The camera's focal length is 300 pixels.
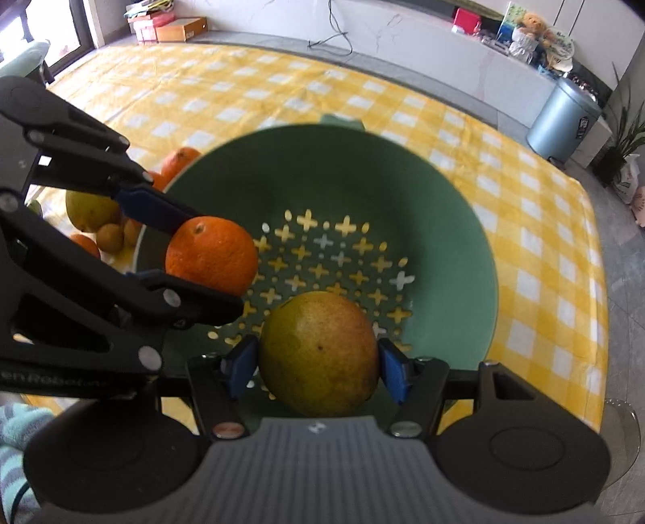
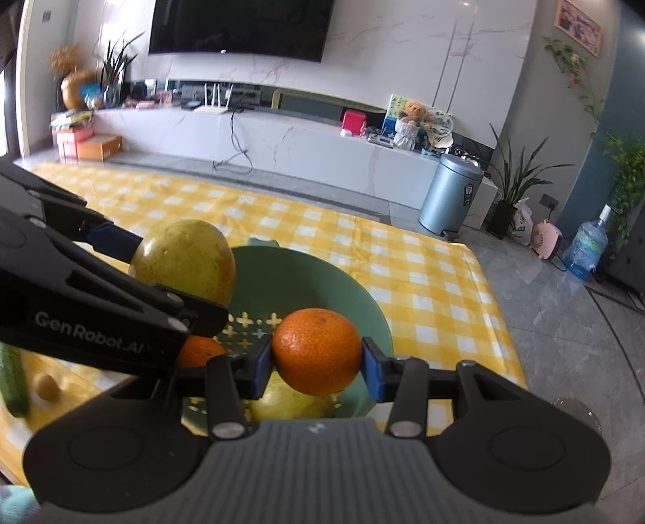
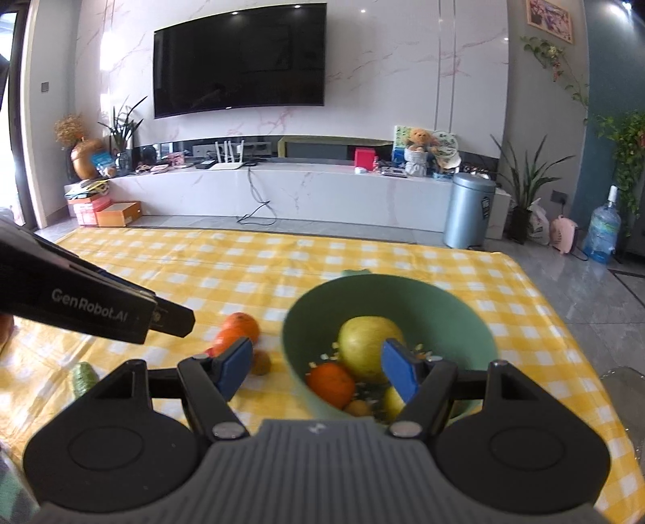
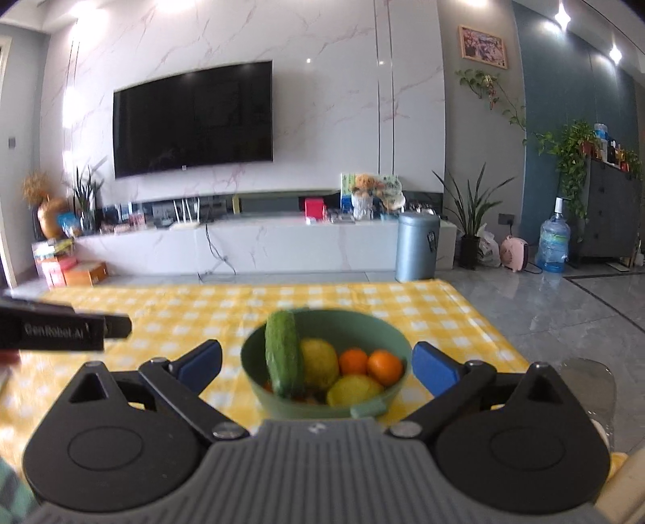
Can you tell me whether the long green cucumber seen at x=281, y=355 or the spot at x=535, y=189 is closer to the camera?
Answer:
the long green cucumber seen at x=281, y=355
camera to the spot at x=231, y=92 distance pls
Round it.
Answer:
about 65 inches
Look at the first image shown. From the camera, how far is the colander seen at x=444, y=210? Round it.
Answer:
about 7 inches
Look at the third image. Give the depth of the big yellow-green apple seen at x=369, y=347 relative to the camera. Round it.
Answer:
about 10 inches
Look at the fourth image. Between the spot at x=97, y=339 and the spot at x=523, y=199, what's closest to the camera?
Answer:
the spot at x=97, y=339
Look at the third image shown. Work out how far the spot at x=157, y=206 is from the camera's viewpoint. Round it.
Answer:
about 76 inches
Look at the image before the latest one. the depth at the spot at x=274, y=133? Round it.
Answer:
about 73 inches
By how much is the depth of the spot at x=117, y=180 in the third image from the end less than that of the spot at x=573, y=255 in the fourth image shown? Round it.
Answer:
54 inches
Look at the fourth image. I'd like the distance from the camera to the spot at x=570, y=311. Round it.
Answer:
about 51 inches
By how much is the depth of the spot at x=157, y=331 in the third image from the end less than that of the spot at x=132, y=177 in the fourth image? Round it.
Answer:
72 inches
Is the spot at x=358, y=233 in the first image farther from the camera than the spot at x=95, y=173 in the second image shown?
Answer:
no
